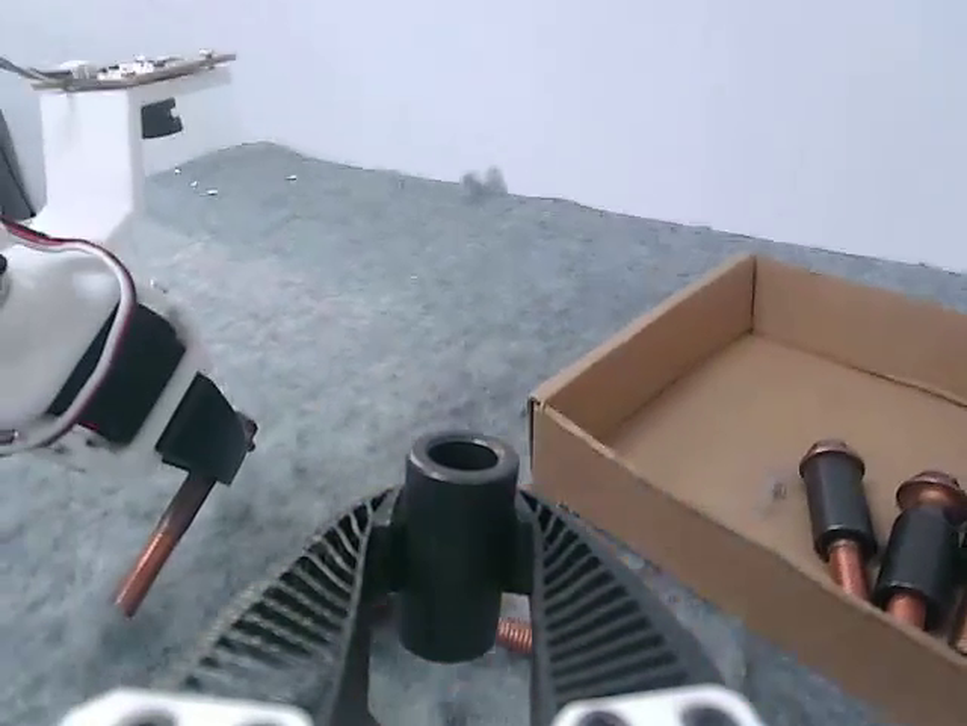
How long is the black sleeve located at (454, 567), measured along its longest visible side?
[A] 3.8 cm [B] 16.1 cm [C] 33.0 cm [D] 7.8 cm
[A]
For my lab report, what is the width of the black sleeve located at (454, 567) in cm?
1.9 cm
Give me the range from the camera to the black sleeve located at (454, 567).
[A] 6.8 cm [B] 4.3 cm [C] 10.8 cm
[C]
